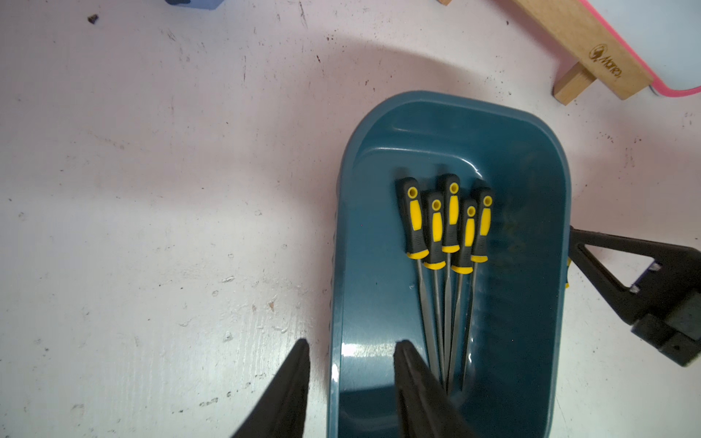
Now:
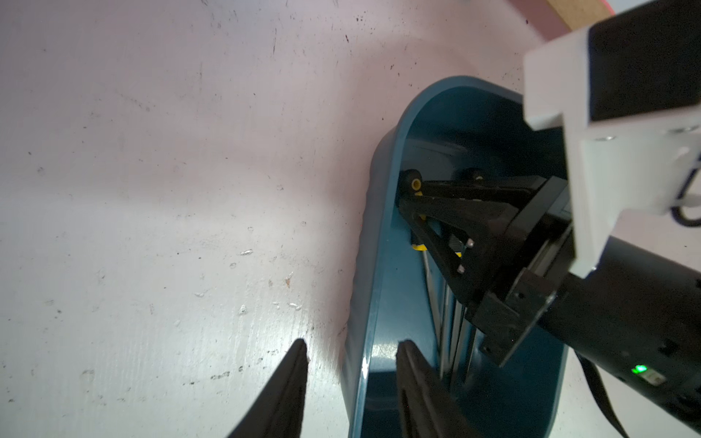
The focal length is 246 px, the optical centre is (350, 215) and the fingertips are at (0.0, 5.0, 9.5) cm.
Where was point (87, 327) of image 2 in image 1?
[74, 363]
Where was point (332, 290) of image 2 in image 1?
[317, 311]
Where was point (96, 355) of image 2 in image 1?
[85, 389]
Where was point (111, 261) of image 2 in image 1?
[94, 298]
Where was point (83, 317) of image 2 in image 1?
[70, 353]
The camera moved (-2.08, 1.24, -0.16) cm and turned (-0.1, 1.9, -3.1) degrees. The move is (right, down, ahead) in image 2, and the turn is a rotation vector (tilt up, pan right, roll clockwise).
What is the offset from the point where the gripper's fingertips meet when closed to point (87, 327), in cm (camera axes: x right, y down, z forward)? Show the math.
Same point in image 1: (74, 363)
Lens distortion: small
Corrected for the turn = (74, 363) rotated by (0.1, -1.9, 3.1) degrees = (47, 352)
Shift in x = 47 - 87 = -40 px
Pixels from centre = 47 - 350 = -303 px
Depth = (focal length × move right - pixels from centre × move ahead) / shift = (246 × (-2.08) - (-303) × (-0.16)) / (-40) = (-511.68 - 48.48) / (-40) = -560.16 / (-40) = 14.0 cm
Right of the camera ≈ -15.1 cm
Down from the camera ≈ 6.0 cm
Offset = (right, down, depth) - fingertips = (-15.1, 6.0, 14.0) - (0.0, 5.0, 9.5) = (-15.1, 1.0, 4.5) cm
If I closed now, would that point be between the fingertips? no
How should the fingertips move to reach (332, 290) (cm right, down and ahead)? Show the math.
Same point in image 1: (317, 311)
Lens distortion: small
Corrected for the turn = (317, 311) rotated by (0.1, -1.9, 3.1) degrees = (304, 309)
Shift in x = 304 - 332 = -28 px
Pixels from centre = 304 - 350 = -46 px
Depth = (focal length × move right - pixels from centre × move ahead) / shift = (246 × (-2.08) - (-46) × (-0.16)) / (-28) = (-511.68 - 7.36) / (-28) = -519.04 / (-28) = 18.5 cm
Right of the camera ≈ -1.4 cm
Down from the camera ≈ 5.3 cm
Offset = (right, down, depth) - fingertips = (-1.4, 5.3, 18.5) - (0.0, 5.0, 9.5) = (-1.4, 0.3, 9.0) cm
If I closed now, would that point be between the fingertips? no
